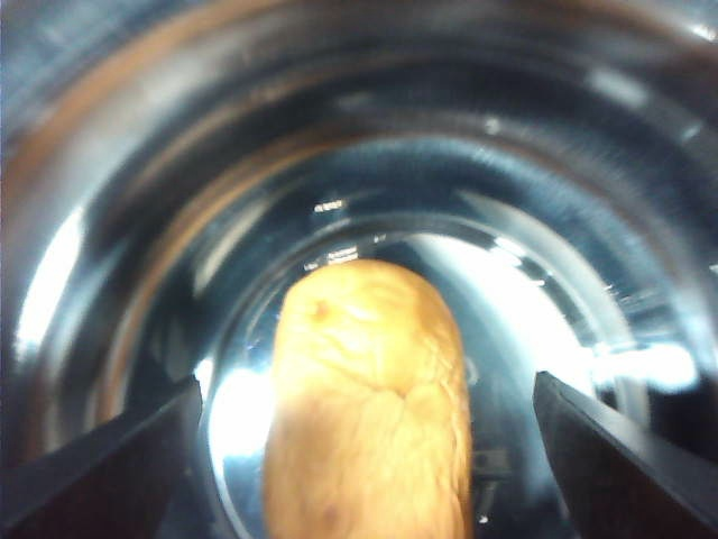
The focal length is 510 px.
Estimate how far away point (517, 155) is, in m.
0.141
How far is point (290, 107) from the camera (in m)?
0.134
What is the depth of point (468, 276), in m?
0.172
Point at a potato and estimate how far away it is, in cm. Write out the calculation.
Pixel: (367, 460)
Edge pixels: (276, 399), (467, 399)
Span in pixels = 467 - 276 = 191 px
Actual span: about 4.3 cm
Depth = focal length * actual span / span in pixels = 510 * 4.3 / 191 = 11.5 cm
